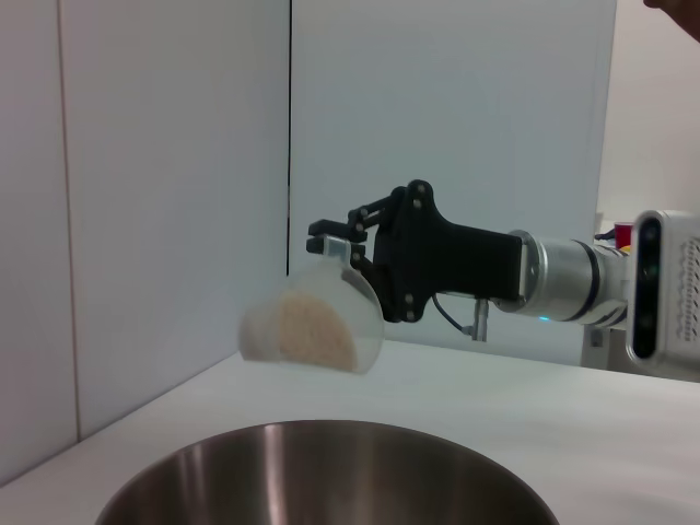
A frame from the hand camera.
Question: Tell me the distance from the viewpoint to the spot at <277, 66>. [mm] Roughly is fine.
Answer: ~855mm.

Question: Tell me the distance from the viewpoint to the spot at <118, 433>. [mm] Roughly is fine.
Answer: ~611mm.

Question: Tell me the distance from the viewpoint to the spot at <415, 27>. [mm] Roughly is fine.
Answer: ~824mm.

